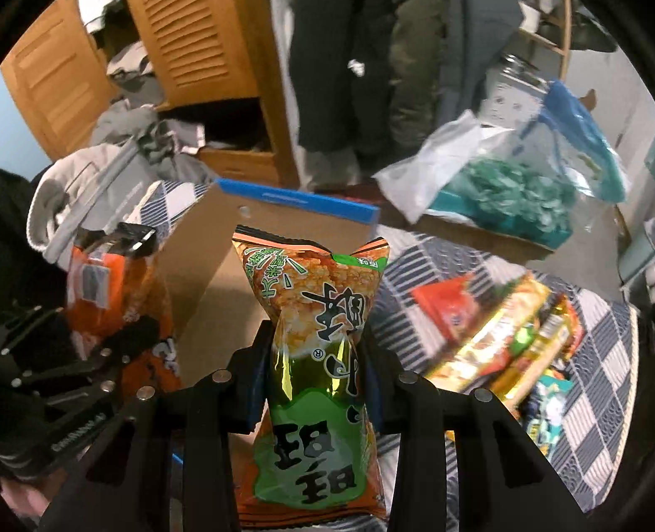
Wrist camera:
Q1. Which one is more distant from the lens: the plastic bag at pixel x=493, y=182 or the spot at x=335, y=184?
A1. The spot at x=335, y=184

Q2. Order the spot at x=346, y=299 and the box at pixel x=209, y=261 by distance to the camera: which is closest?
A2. The spot at x=346, y=299

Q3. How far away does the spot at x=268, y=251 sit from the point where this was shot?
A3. 4.7 inches

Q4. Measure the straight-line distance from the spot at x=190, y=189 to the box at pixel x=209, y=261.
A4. 8.5 inches

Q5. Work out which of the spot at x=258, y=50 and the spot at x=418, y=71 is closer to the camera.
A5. The spot at x=418, y=71

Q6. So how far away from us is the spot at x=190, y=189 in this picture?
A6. 18.1 inches

